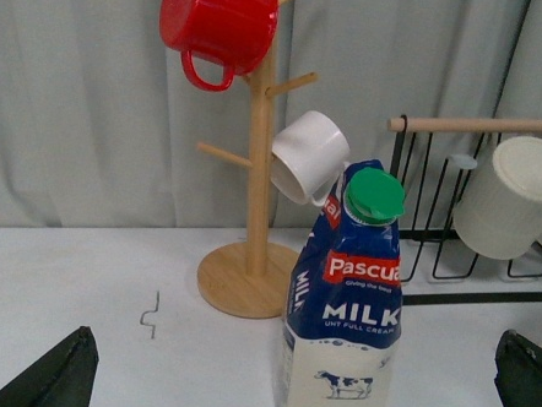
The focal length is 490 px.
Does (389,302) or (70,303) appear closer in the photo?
(389,302)

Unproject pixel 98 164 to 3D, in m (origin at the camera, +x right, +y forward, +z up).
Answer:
(-0.198, 0.554, 0.044)

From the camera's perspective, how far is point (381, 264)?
273 millimetres

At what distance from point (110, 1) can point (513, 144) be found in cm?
39.6

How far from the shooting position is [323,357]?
307 millimetres

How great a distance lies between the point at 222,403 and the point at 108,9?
1.238 ft

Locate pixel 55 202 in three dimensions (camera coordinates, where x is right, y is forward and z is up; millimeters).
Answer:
(-263, 585, 1)

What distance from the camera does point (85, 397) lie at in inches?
3.59

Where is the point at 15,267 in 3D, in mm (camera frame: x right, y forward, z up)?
(-290, 535, -73)

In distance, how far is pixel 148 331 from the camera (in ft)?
1.503

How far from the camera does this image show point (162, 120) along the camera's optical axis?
0.533 m

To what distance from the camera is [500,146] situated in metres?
0.454

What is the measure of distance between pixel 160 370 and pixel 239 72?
262mm

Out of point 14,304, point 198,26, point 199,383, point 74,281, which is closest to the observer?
point 198,26

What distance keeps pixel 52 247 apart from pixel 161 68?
25.4 centimetres

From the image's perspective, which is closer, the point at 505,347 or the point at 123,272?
the point at 505,347

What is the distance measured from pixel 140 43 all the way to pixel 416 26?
27.7 centimetres

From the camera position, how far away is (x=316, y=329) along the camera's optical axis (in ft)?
0.976

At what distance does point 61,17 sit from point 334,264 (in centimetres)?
36.7

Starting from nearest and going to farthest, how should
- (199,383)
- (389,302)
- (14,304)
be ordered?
(389,302)
(199,383)
(14,304)

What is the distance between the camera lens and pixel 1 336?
1.449ft

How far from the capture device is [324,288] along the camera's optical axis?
28.4cm

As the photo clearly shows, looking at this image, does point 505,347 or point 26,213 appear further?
point 26,213
